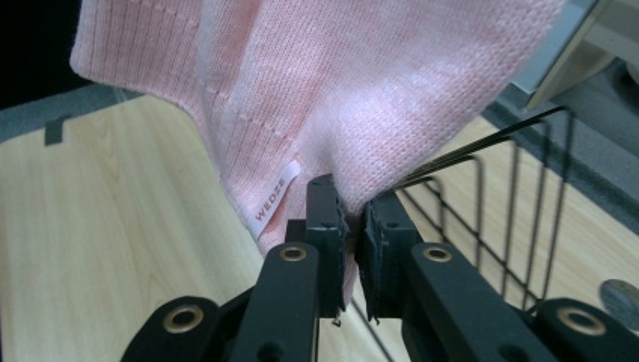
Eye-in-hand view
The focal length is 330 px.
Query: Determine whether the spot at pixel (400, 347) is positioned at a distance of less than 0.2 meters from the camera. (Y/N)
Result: N
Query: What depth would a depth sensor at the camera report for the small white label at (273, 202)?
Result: Depth: 0.149 meters.
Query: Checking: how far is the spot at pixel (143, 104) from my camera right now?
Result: Close to 0.473 meters.
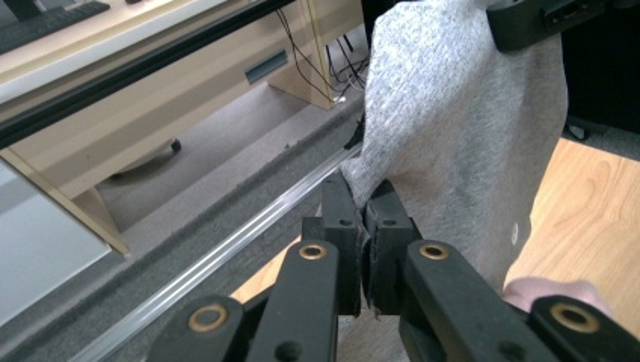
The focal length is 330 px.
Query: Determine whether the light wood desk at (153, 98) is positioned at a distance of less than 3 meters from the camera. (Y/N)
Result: Y
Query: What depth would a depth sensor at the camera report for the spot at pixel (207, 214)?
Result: Depth: 1.358 meters.
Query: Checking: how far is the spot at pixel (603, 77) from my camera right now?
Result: Close to 1.073 meters.
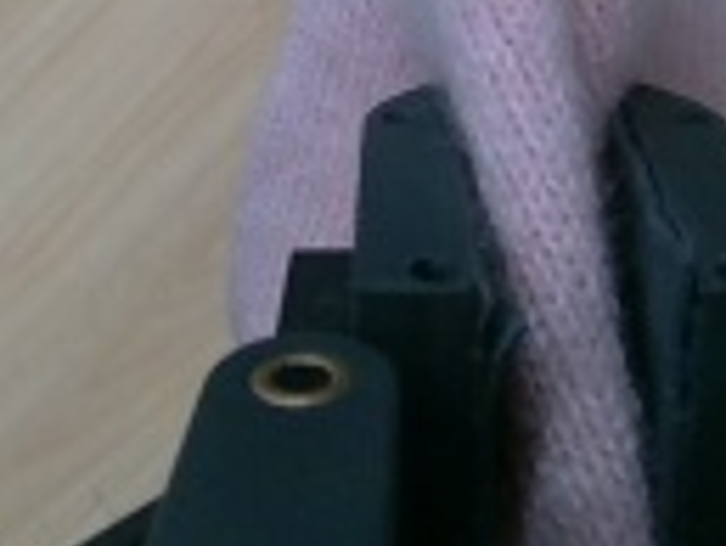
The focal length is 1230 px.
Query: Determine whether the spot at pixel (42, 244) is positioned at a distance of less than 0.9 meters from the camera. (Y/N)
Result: Y
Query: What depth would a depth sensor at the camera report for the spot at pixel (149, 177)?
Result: Depth: 0.375 meters.
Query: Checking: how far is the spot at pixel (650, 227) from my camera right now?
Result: Close to 0.091 meters.
